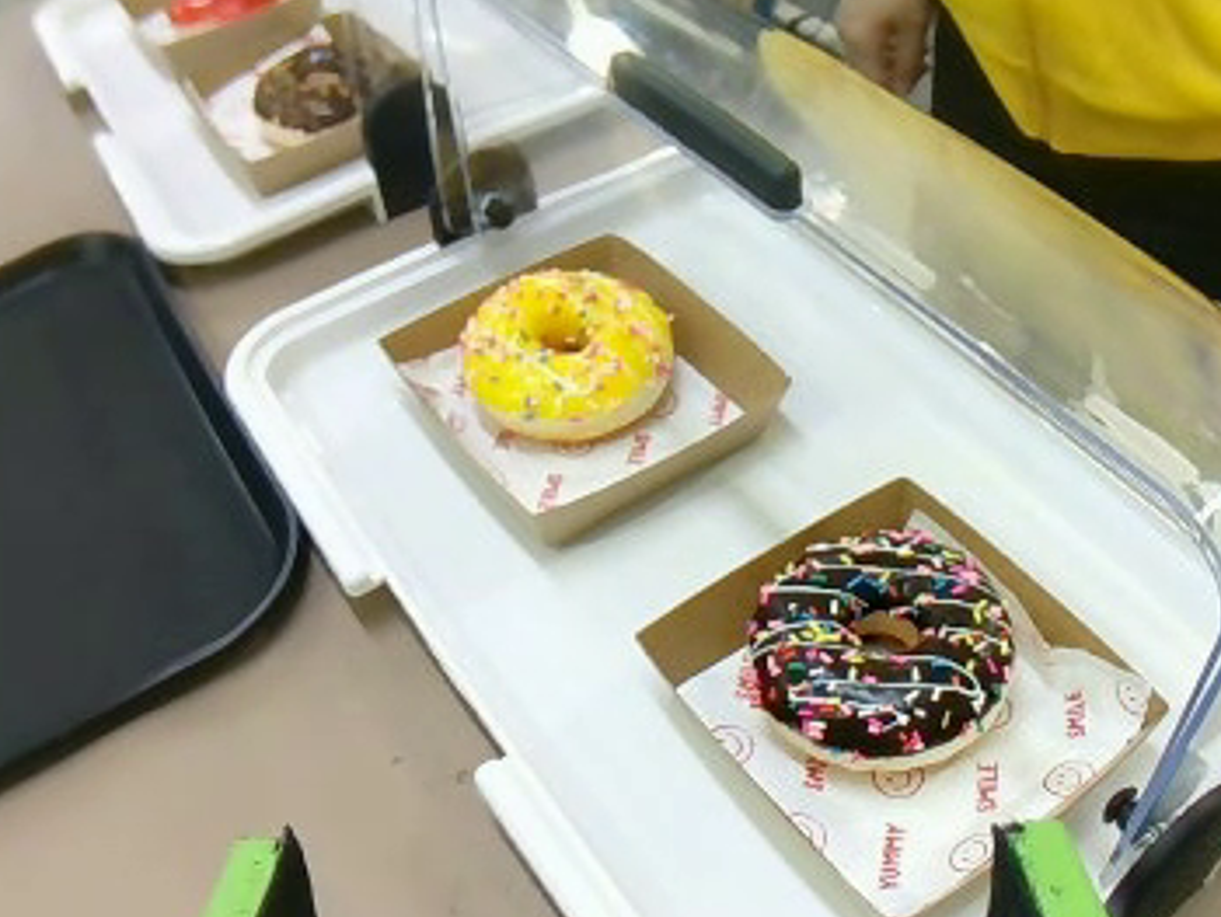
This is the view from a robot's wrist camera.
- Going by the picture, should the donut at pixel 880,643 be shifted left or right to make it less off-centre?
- left
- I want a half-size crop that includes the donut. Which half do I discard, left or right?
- left
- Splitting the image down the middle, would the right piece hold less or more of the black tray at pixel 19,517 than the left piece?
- less
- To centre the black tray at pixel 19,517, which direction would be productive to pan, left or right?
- left
